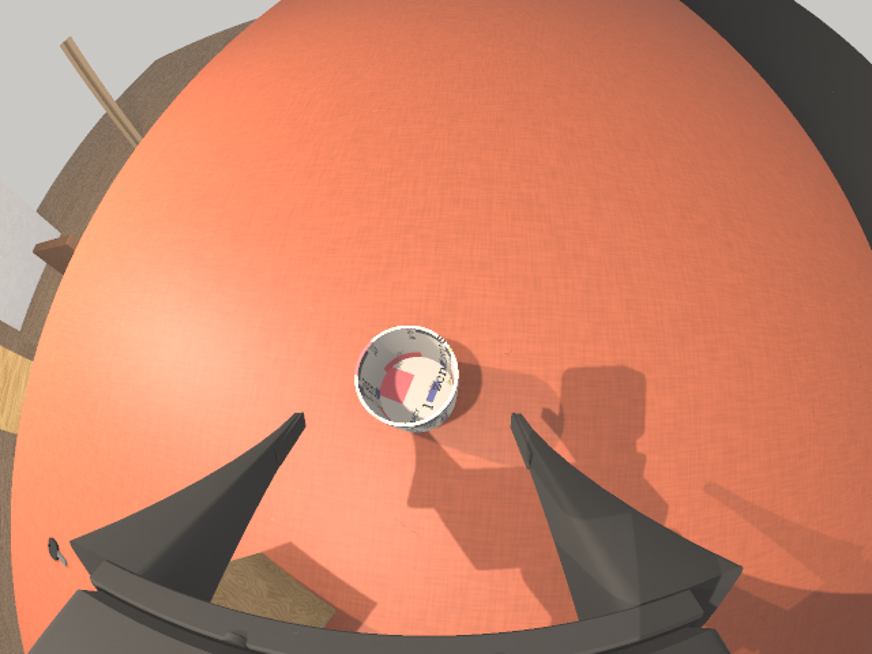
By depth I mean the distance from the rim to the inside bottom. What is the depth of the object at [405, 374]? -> 4.1 cm
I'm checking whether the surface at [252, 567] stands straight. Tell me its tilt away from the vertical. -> 0 degrees
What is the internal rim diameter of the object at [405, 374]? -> 4.8 cm
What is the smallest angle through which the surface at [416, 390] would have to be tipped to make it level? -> 0 degrees
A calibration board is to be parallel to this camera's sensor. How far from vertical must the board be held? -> 67 degrees
